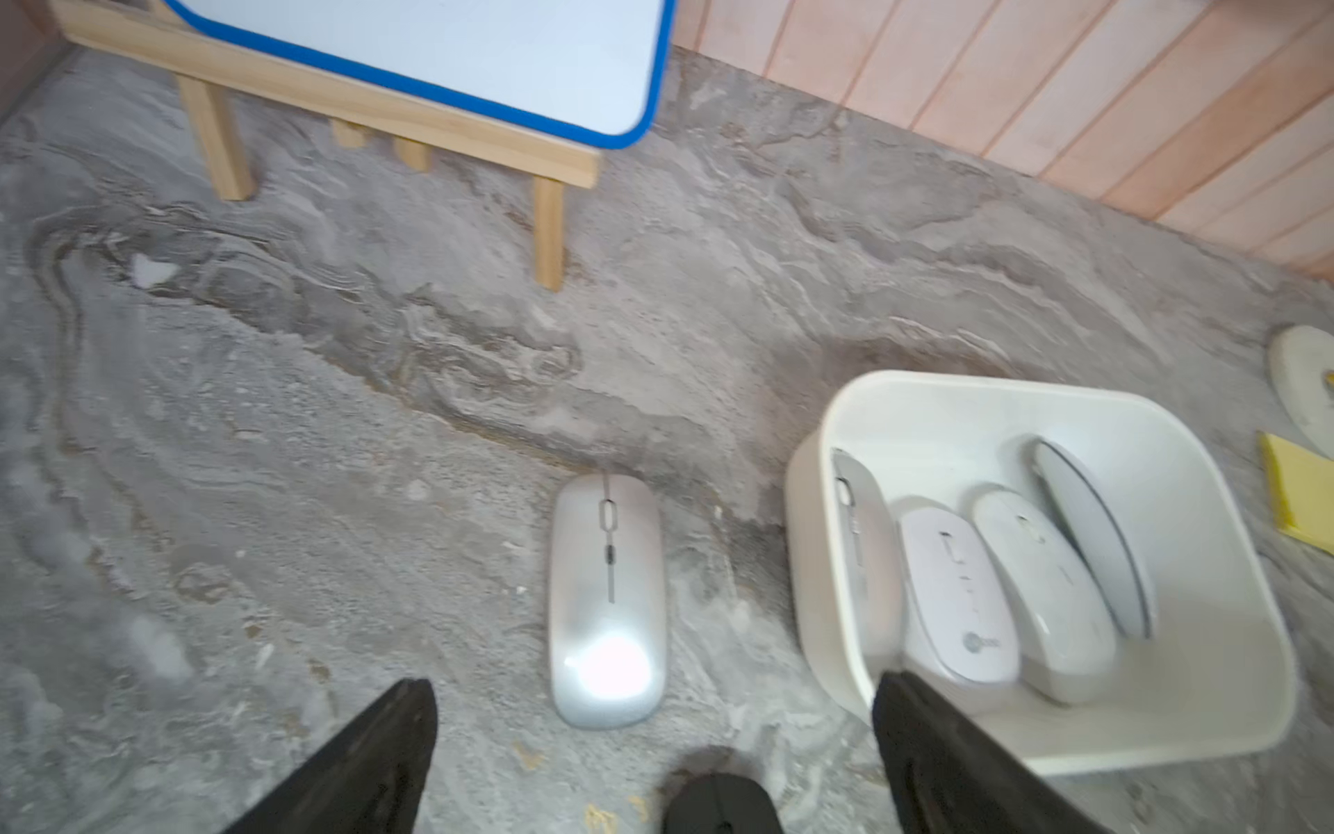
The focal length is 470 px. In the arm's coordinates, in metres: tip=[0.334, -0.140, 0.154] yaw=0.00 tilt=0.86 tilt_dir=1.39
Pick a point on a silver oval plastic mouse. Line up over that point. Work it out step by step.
Silver oval plastic mouse: pixel (606, 600)
Where the gripper would land: (600, 653)
Offset right in the image ~ 0.002 m
Offset up in the image ~ 0.020 m
Image right, in the arm's axes = (cos(yaw), sin(yaw)) = (cos(0.00), sin(0.00)) = (1.000, 0.000)
Image up, in the arm's axes = (-sin(yaw), cos(yaw)) = (0.000, 1.000)
Move = offset right * image right + offset up * image up = 0.002 * (1.000, 0.000) + 0.020 * (0.000, 1.000) = (0.002, 0.020) m
Target = tip + move = (0.334, -0.140) + (0.002, 0.020) = (0.336, -0.120) m
Length of the move = sqrt(0.002**2 + 0.020**2) = 0.02010 m
Already lined up (within 0.02 m)? 0.02010 >= 0.02, so no
